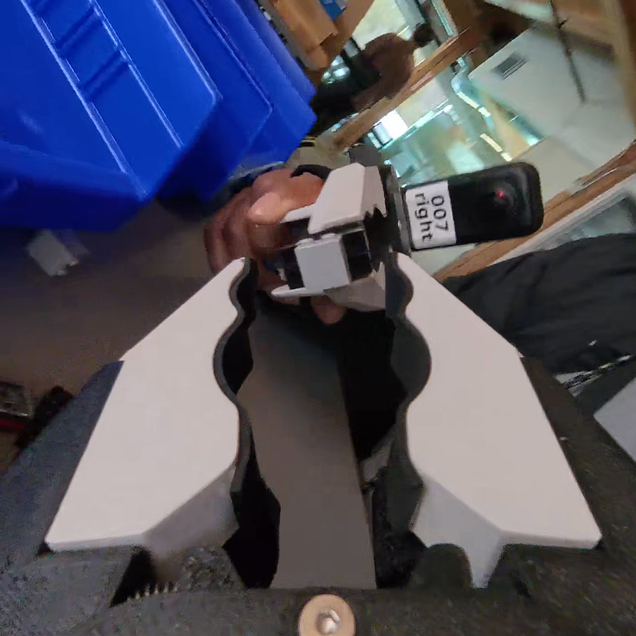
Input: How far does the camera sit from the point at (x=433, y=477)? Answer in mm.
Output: About 70 mm.
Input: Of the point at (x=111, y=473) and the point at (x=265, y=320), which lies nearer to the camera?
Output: The point at (x=111, y=473).
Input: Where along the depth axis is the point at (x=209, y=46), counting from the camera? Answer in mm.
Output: About 273 mm.
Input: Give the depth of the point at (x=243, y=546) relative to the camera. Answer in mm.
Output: About 213 mm.
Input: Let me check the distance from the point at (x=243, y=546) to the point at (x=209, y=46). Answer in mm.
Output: About 272 mm.
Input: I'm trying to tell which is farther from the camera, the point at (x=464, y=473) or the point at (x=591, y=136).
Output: The point at (x=591, y=136).
